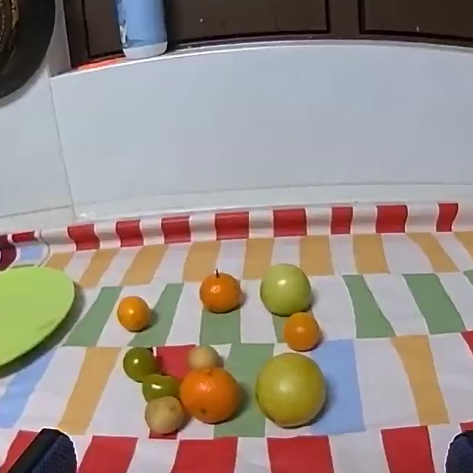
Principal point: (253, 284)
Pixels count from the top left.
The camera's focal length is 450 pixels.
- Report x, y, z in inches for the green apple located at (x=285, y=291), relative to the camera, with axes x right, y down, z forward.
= (0.9, -0.2, 16.4)
